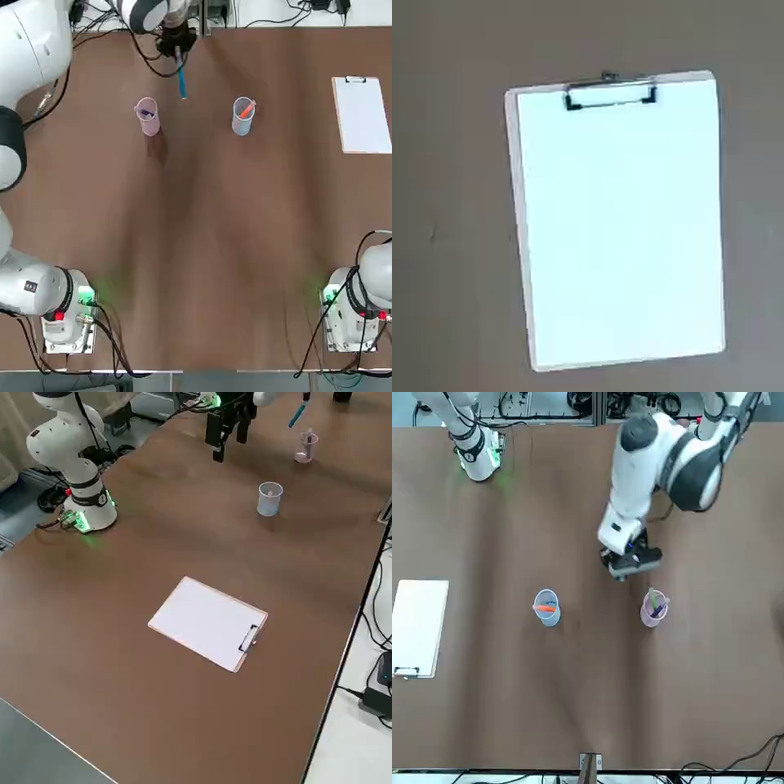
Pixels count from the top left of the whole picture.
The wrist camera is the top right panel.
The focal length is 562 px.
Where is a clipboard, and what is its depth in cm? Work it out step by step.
Location: (618, 220)
Edges: (610, 82), (635, 360)
Size in the image = sqrt((635 - 610)^2 + (360 - 82)^2) = 279 px
Actual size ≈ 30.4 cm
Depth = focal length * actual size / size in the image = 562 * 30.4 / 279 = 61.2 cm
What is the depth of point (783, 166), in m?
0.604
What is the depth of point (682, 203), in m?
0.607
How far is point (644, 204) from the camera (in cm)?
60.6
